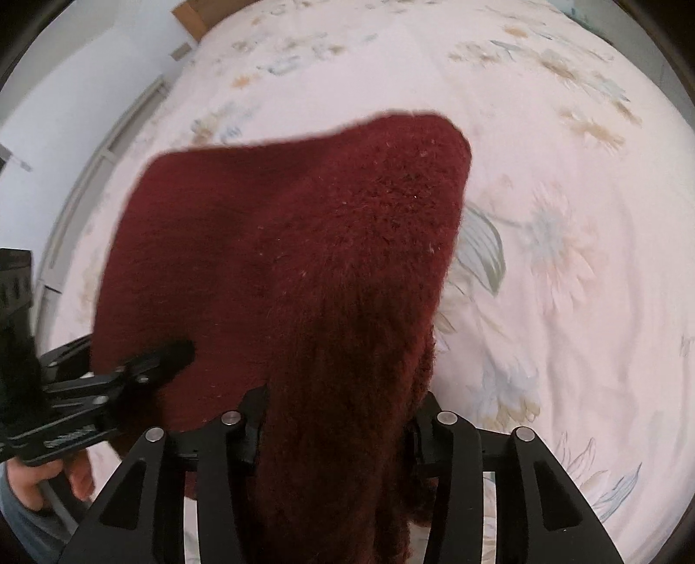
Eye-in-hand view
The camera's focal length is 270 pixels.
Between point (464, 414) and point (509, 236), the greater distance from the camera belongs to point (509, 236).
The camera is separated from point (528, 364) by 12 cm.
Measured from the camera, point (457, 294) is 15 cm away.
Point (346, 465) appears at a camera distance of 7 cm.
